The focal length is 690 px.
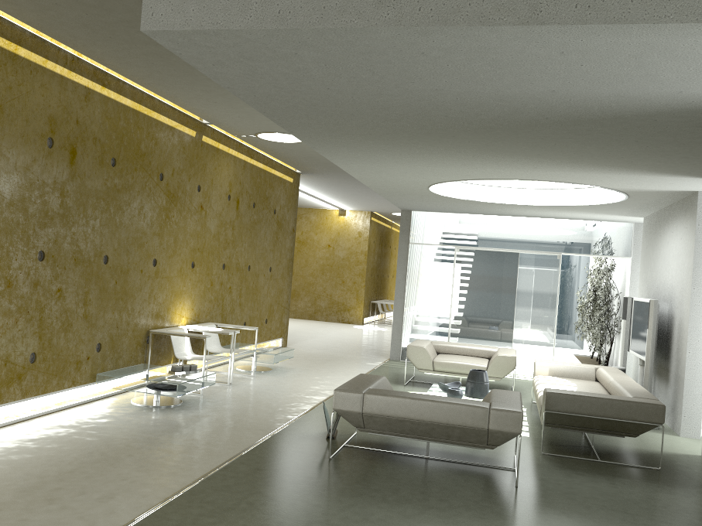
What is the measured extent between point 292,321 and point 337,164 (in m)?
11.9

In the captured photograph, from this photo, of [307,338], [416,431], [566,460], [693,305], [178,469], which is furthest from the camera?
[307,338]

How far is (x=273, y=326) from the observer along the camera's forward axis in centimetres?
1219

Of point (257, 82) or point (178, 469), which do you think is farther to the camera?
point (178, 469)

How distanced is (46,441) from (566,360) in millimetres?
11498

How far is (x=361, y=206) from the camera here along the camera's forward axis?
18.7m

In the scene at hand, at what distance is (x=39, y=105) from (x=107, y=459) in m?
3.04

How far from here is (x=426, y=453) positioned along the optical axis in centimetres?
583

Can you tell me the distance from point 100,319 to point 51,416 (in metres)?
1.13

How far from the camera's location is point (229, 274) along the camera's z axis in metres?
10.1

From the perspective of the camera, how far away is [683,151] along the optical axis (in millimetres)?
5639

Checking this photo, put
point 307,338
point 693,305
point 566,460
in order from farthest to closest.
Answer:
point 307,338
point 693,305
point 566,460

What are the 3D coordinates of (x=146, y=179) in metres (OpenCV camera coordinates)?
(-2.28, -0.94, 7.61)

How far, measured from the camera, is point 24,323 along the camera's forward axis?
582 centimetres

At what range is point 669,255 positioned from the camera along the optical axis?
8.76m

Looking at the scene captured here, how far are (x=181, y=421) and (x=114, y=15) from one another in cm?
358

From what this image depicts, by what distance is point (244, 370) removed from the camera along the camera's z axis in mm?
9693

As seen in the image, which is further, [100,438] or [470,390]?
[470,390]

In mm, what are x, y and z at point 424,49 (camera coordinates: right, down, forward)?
(380, -1105, 3572)

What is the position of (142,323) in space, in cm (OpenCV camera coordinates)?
(-238, 69, 774)

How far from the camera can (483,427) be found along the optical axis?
17.2 feet

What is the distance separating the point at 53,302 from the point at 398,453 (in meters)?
3.38

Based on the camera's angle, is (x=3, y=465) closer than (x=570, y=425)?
Yes
